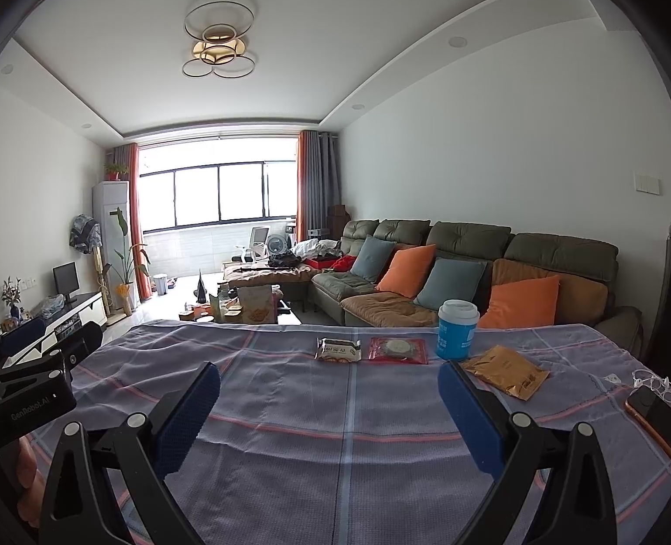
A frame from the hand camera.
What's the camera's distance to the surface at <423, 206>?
2284 millimetres

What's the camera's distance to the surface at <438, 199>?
2103 millimetres

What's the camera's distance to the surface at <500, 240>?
1386 millimetres

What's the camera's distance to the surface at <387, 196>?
2823 millimetres

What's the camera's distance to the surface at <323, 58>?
1817 millimetres

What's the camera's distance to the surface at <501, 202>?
1505 millimetres

